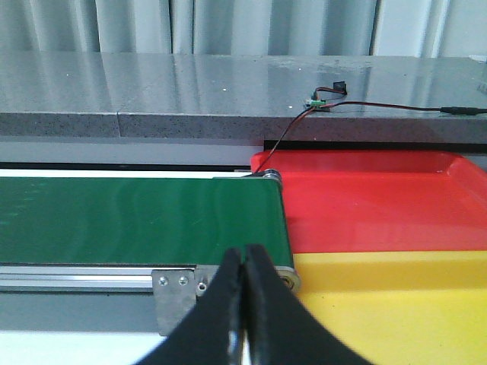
toward the red tray @ <352, 201>, the camera-relative depth direction for the yellow tray @ <399, 307>: farther
The correct sideways move for the gripper to avoid the red tray @ <352, 201> is to the left.
Looking at the image, the yellow tray @ <399, 307> is positioned relative to the red tray @ <352, 201> in this vertical direction: down.
Horizontal side of the fingertips where the yellow tray @ <399, 307> appears: right
